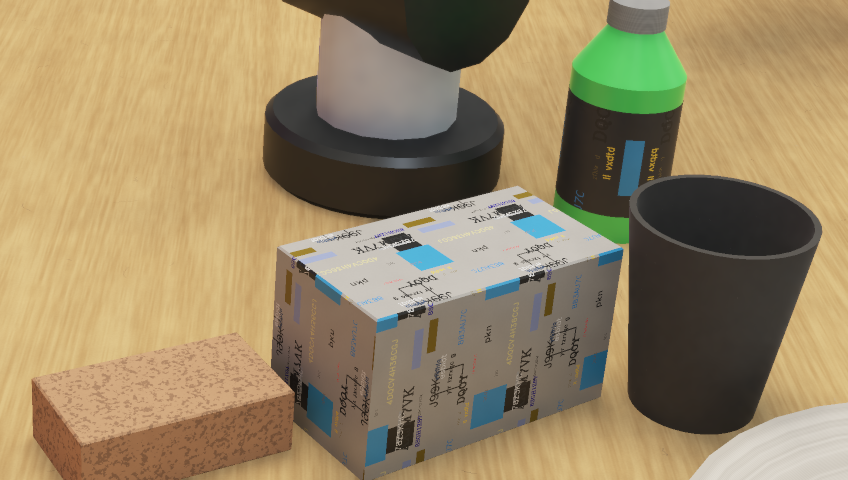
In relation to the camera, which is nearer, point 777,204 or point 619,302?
point 777,204

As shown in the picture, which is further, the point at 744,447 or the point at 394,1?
the point at 394,1

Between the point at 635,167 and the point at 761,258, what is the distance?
19.3cm

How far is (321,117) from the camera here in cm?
88.0

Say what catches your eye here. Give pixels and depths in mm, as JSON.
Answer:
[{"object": "bottle", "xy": [619, 117], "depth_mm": 824}]

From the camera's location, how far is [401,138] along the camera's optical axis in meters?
0.864

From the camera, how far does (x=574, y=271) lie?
67.2 cm

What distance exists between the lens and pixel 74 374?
647 mm

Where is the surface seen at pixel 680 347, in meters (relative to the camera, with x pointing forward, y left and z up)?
(0.678, -0.105, -0.044)

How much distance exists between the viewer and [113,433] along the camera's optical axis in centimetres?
61.3

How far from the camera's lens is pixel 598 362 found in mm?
707

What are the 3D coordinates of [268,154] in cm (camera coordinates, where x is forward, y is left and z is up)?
(88.3, 8.3, 4.5)

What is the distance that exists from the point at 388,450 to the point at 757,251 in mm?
190

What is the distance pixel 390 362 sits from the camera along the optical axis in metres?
0.627

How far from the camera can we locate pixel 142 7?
1115mm

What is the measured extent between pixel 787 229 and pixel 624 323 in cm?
10.6

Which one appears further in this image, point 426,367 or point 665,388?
point 665,388

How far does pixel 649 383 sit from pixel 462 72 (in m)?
0.402
